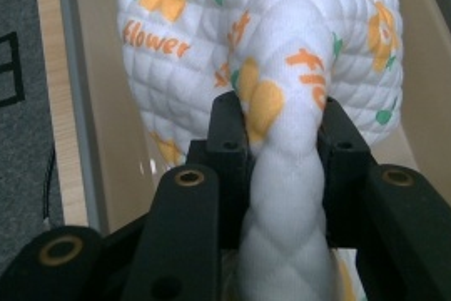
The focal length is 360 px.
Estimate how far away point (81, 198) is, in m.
0.24
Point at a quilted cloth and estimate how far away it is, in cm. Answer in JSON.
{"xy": [258, 15], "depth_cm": 8.8}
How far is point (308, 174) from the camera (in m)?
0.07
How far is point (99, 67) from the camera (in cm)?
19.8
